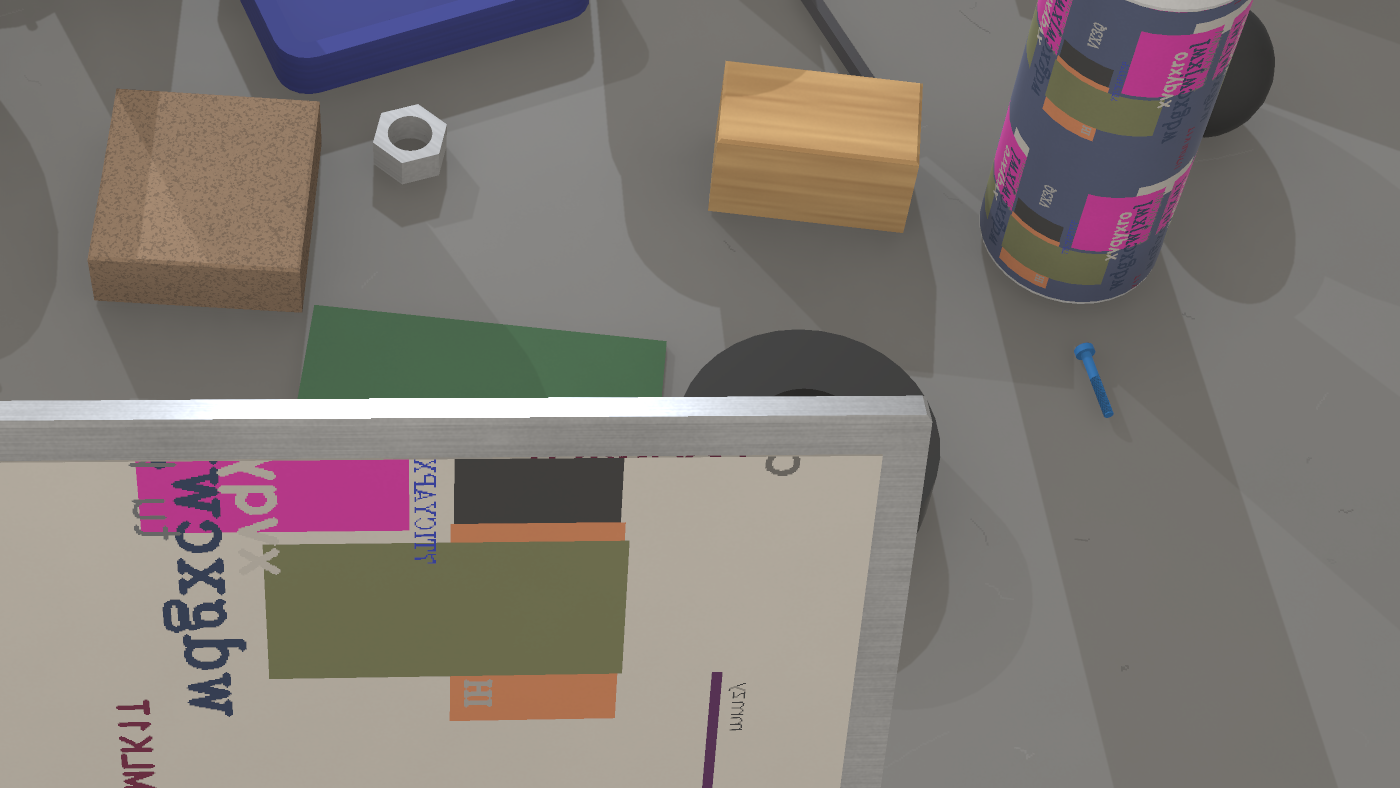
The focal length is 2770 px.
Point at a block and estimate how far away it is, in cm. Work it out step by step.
Pixel: (816, 147)
Opposite edges: (715, 135), (919, 158)
Apparent span = √((919 − 715)² + (158 − 135)²) = 205 px
Physical span ≈ 5.8 cm
Depth = focal length × physical span ÷ apparent span = 2770 × 5.8 ÷ 205 = 78.4 cm
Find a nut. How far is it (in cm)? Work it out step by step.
Pixel: (414, 128)
Opposite edges: (410, 106), (410, 181)
Apparent span = 181 − 106 = 75 px
Physical span ≈ 2.3 cm
Depth = focal length × physical span ÷ apparent span = 2770 × 2.3 ÷ 75 = 84.9 cm
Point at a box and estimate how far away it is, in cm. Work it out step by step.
Pixel: (206, 201)
Opposite edges: (99, 194), (313, 207)
Apparent span = √((313 − 99)² + (207 − 194)²) = 214 px
Physical span ≈ 5.9 cm
Depth = focal length × physical span ÷ apparent span = 2770 × 5.9 ÷ 214 = 76.4 cm
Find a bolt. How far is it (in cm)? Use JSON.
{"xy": [1094, 376], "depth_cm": 77.7}
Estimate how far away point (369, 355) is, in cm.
76.3
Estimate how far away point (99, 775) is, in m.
0.58
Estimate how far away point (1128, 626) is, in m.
0.74
